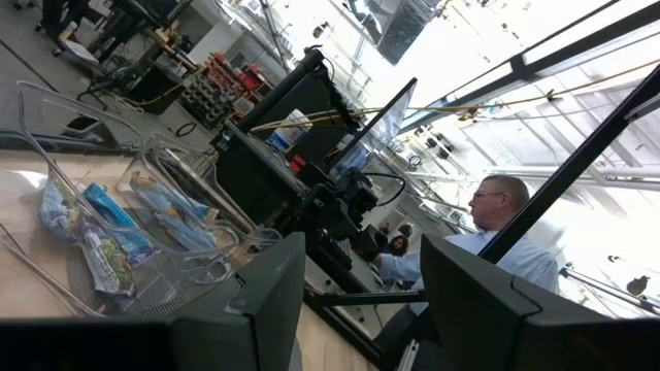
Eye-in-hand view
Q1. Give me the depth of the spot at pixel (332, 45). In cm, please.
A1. Somewhere near 424.5 cm.

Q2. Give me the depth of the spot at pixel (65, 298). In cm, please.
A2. I'd say 26.7 cm.

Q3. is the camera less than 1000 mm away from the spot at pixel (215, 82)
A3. No

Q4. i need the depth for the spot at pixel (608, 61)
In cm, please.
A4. Its depth is about 270.8 cm.

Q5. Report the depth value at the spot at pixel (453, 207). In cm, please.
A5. Roughly 422.0 cm from the viewpoint.

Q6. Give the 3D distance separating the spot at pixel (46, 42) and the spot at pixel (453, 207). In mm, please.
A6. Straight line: 4363 mm.

